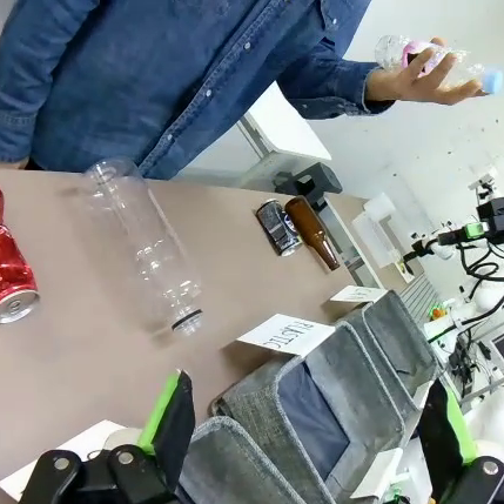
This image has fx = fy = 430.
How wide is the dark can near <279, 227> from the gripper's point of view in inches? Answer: The dark can near <279, 227> is roughly 2.3 inches across.
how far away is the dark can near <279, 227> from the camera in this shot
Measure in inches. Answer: Seen from the camera, the dark can near <279, 227> lies at a depth of 33.2 inches.
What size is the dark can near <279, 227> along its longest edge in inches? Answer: The overall length of the dark can near <279, 227> works out to 4.5 inches.
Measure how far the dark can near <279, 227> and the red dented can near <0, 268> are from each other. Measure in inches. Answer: Measured in 3D, the distance from the dark can near <279, 227> to the red dented can near <0, 268> is 23.1 inches.
